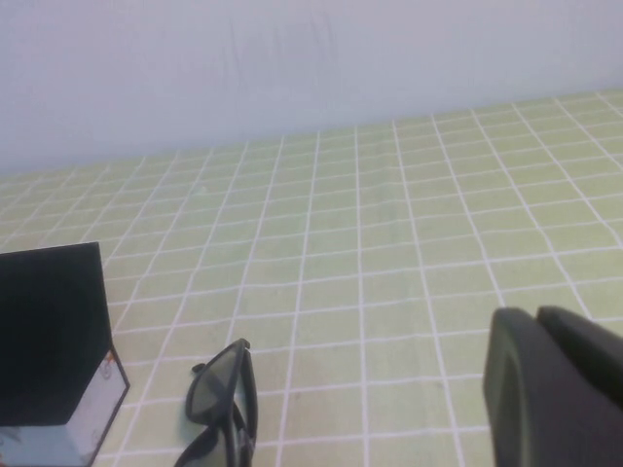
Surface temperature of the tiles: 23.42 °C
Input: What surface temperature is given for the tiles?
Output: 23.42 °C
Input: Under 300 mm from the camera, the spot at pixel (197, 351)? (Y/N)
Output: N
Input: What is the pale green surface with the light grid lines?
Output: a tiled surface
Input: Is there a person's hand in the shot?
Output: No, there's no hand in view.
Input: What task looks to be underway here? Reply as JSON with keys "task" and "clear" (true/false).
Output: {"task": "unclear, nothing is visibly being held or moved", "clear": false}
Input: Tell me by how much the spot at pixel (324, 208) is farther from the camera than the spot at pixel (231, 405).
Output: 241 mm
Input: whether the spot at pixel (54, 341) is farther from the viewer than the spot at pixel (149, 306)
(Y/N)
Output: N
